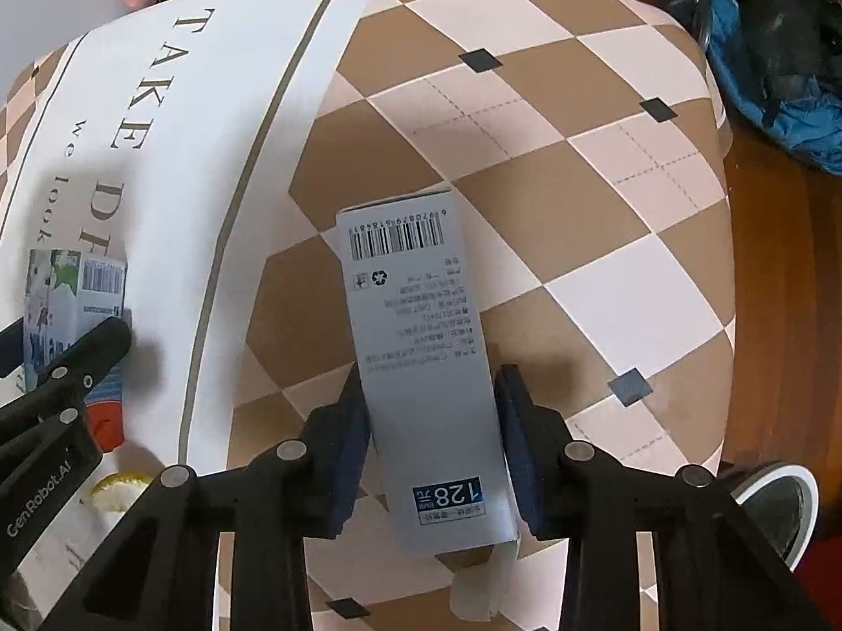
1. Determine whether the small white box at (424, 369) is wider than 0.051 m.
no
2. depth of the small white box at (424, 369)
Close to 0.099 m.
